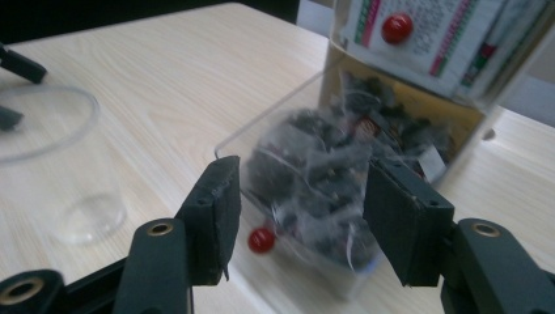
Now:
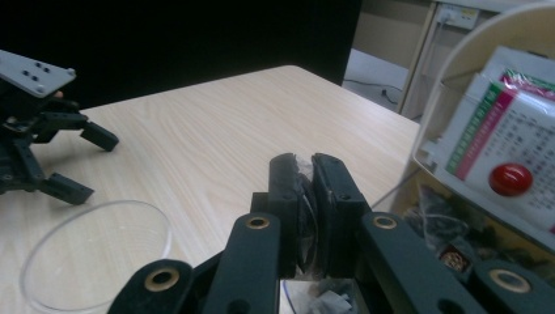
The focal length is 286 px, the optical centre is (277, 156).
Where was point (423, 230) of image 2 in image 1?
[342, 109]
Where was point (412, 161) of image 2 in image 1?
[332, 47]
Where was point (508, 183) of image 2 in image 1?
[394, 31]
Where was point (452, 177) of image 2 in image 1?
[360, 47]
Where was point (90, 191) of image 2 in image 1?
[19, 115]
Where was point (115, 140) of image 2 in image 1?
[42, 70]
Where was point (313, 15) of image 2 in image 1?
out of view
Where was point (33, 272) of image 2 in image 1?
out of view
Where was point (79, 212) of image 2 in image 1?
[9, 137]
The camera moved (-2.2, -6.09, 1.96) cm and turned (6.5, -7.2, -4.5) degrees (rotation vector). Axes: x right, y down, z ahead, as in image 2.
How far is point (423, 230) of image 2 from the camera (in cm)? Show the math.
Same point in image 1: (342, 109)
Lens distortion: small
Corrected for the turn = (342, 109) rotated by (-6.5, 7.2, 4.5) degrees = (382, 148)
Disparity in y = 148 - 230 = -82 px
Pixels from centre = 148 - 156 = -8 px
Depth = (focal length × move down - pixels from centre × move ahead) / disparity = (286 × (-6.09) - (-8) × 1.96) / (-82) = (-1741.74 - (-15.68)) / (-82) = -1726.06 / (-82) = 21.0 cm
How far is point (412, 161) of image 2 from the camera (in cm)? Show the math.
Same point in image 1: (332, 47)
Lens distortion: small
Corrected for the turn = (332, 47) rotated by (-6.5, 7.2, 4.5) degrees = (375, 86)
Disparity in y = 86 - 161 = -75 px
Pixels from centre = 86 - 156 = -70 px
Depth = (focal length × move down - pixels from centre × move ahead) / disparity = (286 × (-6.09) - (-70) × 1.96) / (-75) = (-1741.74 - (-137.2)) / (-75) = -1604.54 / (-75) = 21.4 cm
